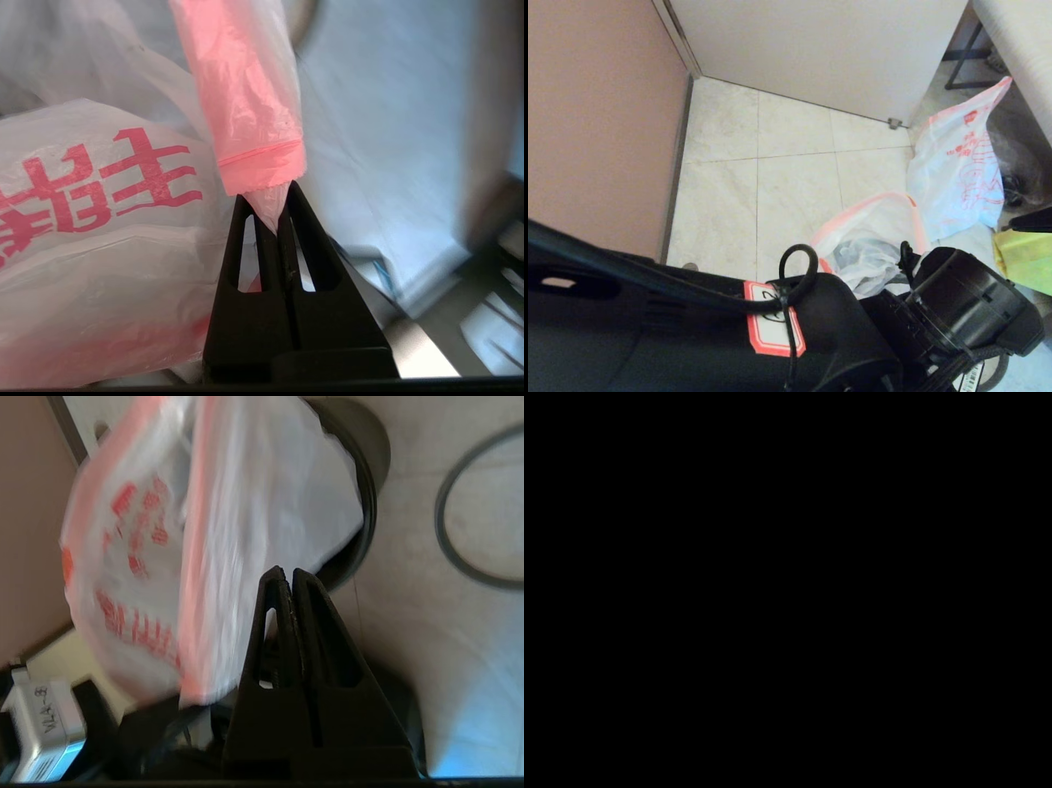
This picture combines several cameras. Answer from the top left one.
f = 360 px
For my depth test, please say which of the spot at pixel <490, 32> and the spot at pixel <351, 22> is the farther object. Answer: The spot at pixel <490, 32>.
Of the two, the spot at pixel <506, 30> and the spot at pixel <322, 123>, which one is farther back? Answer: The spot at pixel <506, 30>.
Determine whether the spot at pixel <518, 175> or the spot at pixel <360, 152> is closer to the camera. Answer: The spot at pixel <360, 152>.
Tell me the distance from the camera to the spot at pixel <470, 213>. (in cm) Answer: Roughly 108.8cm.
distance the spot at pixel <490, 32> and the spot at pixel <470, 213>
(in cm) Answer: Roughly 49.2cm.
